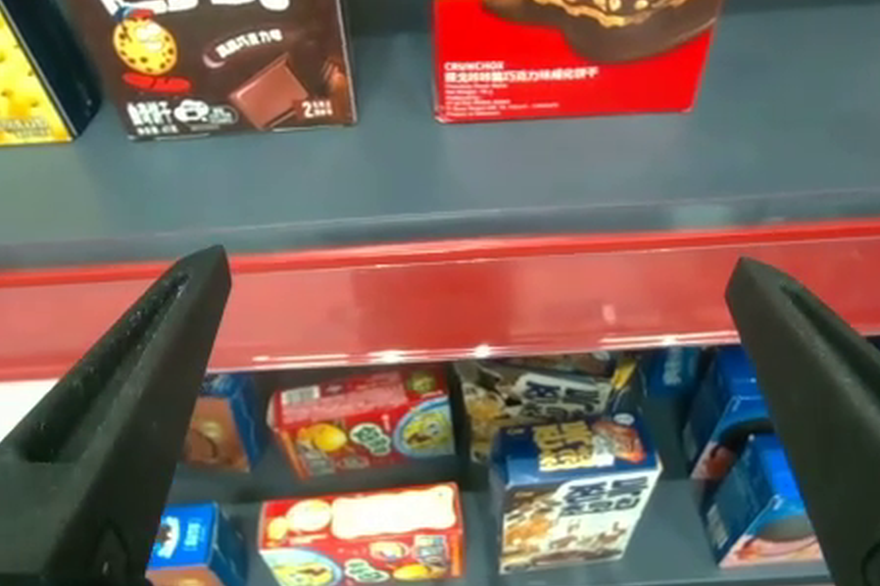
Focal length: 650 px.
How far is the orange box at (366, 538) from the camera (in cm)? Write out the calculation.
True size: about 14.4 cm
Edge pixels: (259, 549), (464, 529)
Apparent size = sqrt((464 - 259)^2 + (549 - 529)^2) = 206 px
Distance = focal length * true size / apparent size = 650 * 14.4 / 206 = 45.4 cm
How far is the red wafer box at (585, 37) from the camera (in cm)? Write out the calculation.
True size: about 9.7 cm
Edge pixels: (436, 37), (710, 37)
Apparent size = 710 - 436 = 274 px
Distance = focal length * true size / apparent size = 650 * 9.7 / 274 = 23.0 cm
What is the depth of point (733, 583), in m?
0.513
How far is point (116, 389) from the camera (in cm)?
9.1
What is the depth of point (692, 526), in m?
0.539
